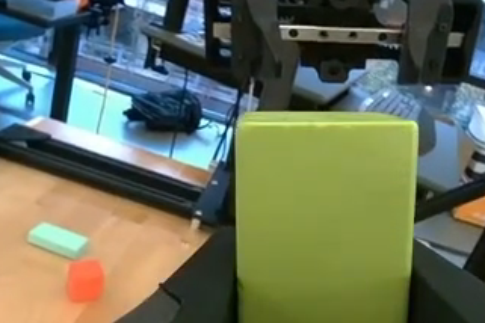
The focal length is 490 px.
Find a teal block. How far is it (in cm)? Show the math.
Pixel: (49, 237)
Opposite edges: (31, 230), (84, 250)
Size in pixels = sqrt((84 - 31)**2 + (250 - 230)**2) = 57 px
Physical size ~ 6.9 cm
Depth = focal length * physical size / size in pixels = 490 * 6.9 / 57 = 59.3 cm
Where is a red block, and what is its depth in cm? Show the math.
Pixel: (85, 273)
Opposite edges: (85, 260), (85, 301)
Size in pixels = 301 - 260 = 41 px
Physical size ~ 4.3 cm
Depth = focal length * physical size / size in pixels = 490 * 4.3 / 41 = 51.4 cm
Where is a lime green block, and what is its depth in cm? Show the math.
Pixel: (324, 162)
Opposite edges: (237, 273), (410, 273)
Size in pixels = 410 - 237 = 173 px
Physical size ~ 3.0 cm
Depth = focal length * physical size / size in pixels = 490 * 3.0 / 173 = 8.5 cm
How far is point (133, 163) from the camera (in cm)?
79.9
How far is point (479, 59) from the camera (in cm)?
342.7
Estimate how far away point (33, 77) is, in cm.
319.7
